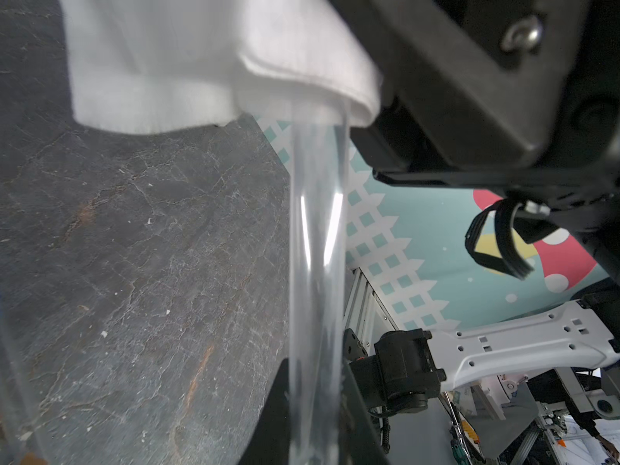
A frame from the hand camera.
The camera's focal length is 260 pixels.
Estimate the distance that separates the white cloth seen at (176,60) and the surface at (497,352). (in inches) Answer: 16.5in
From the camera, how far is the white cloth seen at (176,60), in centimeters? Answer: 5.8cm
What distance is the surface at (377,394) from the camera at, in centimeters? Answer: 36.1cm
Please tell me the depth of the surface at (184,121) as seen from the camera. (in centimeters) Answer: 6.8cm
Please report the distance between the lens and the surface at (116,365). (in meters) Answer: 0.206m
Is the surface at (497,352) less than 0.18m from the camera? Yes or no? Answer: no
